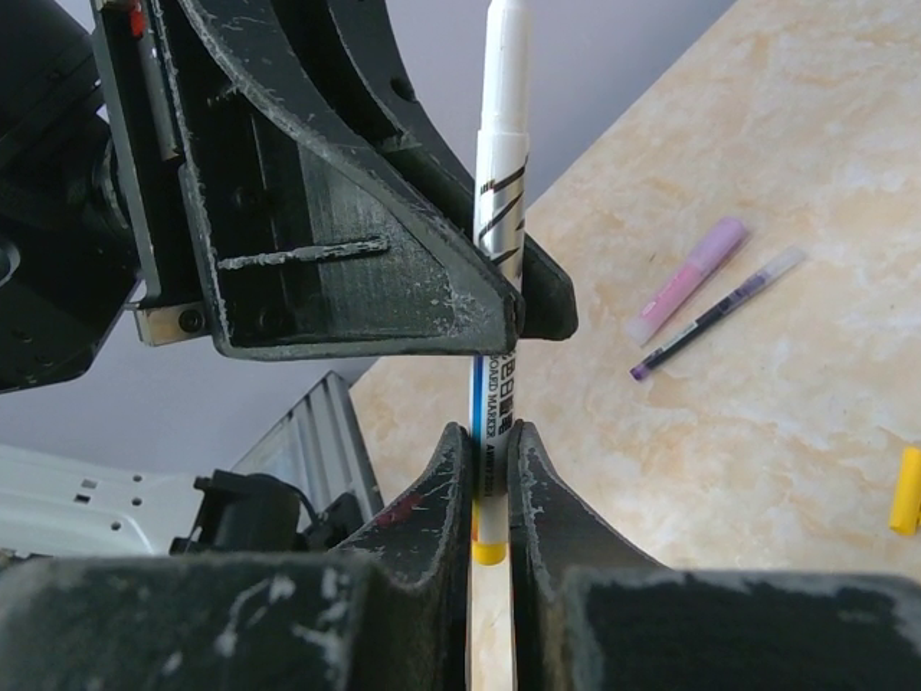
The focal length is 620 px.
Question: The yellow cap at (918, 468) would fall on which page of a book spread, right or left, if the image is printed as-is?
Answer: Right.

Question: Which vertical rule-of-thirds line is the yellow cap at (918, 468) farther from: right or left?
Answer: Left.

